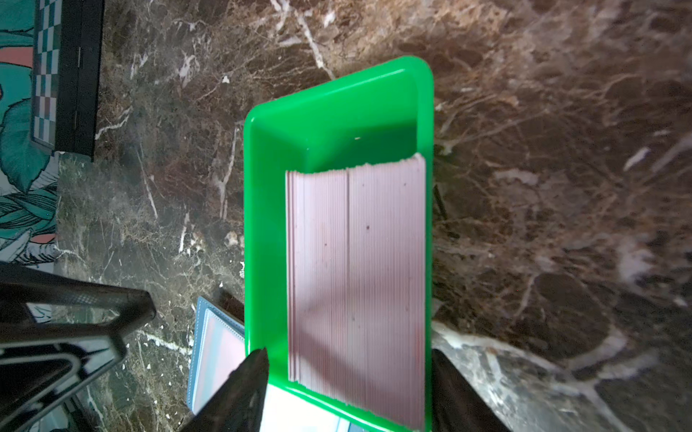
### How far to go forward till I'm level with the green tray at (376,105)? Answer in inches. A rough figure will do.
2

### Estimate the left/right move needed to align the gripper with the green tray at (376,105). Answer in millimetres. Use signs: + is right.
14

